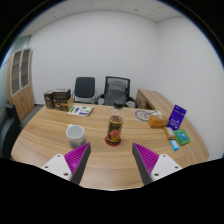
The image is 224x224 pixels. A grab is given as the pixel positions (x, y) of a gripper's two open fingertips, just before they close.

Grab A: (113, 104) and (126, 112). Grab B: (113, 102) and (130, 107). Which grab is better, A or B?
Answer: A

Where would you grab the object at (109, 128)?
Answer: [[110, 105], [128, 111]]

